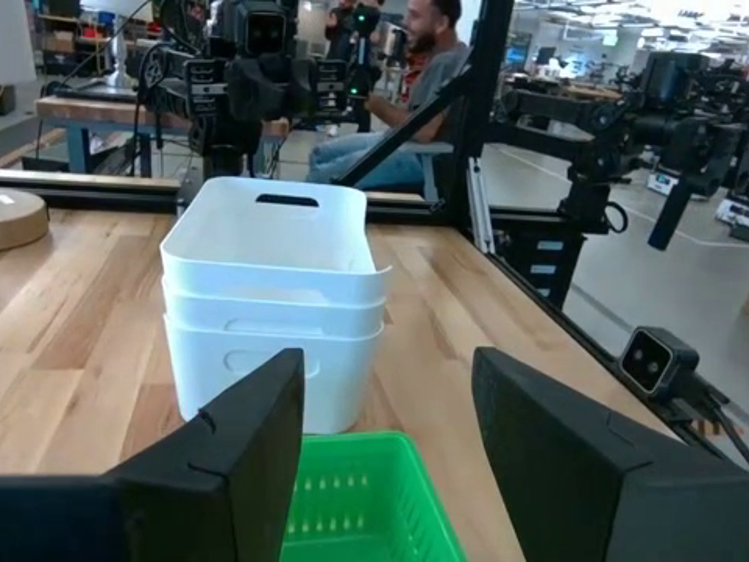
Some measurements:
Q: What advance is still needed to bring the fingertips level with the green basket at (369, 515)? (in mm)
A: 105 mm
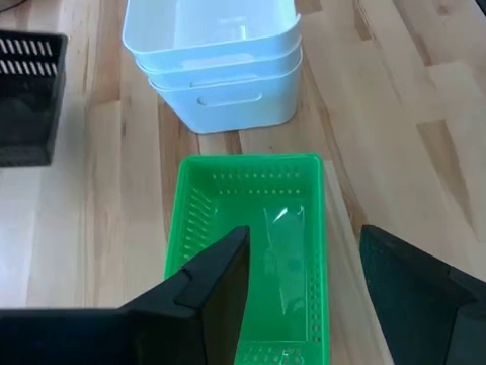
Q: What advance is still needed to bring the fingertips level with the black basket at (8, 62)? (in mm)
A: 256 mm
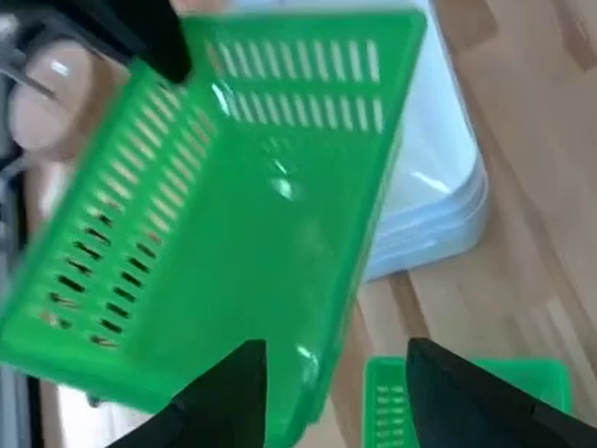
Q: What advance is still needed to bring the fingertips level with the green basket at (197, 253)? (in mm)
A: 108 mm
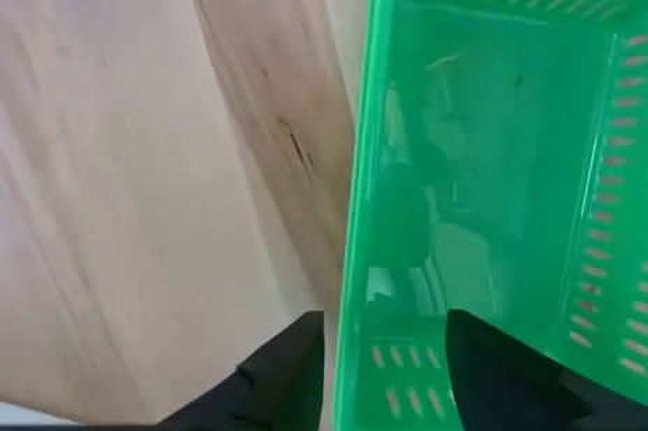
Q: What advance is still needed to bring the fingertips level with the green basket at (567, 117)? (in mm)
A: 85 mm
